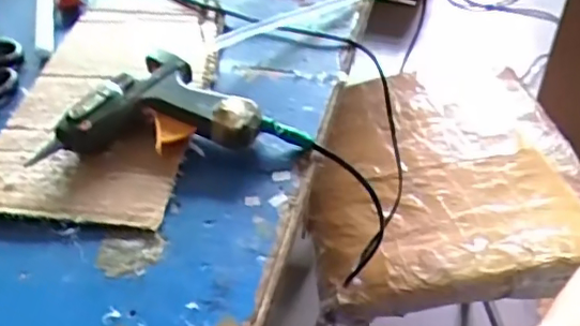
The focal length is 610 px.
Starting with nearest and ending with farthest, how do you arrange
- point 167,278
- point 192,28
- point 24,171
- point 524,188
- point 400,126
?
1. point 167,278
2. point 24,171
3. point 192,28
4. point 524,188
5. point 400,126

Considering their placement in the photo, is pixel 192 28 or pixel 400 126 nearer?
pixel 192 28

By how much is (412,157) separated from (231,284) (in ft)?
1.35

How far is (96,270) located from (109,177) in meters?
0.07

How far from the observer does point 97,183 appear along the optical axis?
1.369 feet

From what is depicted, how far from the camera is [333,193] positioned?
704 millimetres

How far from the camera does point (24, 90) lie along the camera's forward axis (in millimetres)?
500

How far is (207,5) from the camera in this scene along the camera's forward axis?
57.9 cm

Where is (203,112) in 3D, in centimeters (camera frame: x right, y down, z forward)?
(-6.1, -3.6, 43.2)

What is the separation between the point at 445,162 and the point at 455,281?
0.525ft

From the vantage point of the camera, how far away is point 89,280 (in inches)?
14.43

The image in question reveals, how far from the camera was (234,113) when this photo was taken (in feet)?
1.41

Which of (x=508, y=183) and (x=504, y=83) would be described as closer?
(x=508, y=183)

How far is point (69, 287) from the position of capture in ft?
1.19

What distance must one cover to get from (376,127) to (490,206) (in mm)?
182

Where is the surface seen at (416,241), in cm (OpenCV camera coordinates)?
(13.3, 8.2, 64.4)

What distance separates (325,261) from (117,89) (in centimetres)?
32.0

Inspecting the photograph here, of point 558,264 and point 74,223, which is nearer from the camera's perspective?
point 74,223

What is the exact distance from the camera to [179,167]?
42.9cm

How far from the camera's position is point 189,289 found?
358 mm

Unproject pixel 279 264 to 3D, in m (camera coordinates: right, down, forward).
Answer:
(-0.006, 0.061, 0.371)

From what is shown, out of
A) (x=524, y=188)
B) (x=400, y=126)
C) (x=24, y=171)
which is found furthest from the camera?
(x=400, y=126)

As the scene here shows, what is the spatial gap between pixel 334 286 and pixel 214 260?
11.52 inches
